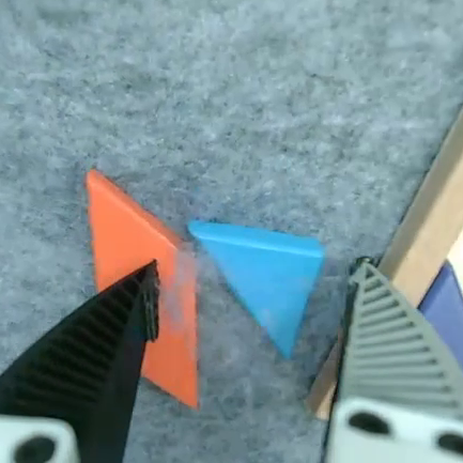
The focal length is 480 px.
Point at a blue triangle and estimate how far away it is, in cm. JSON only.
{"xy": [266, 272], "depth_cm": 12.1}
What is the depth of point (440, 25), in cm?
10.5
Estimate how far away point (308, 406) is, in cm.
14.7
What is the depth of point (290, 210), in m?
0.12
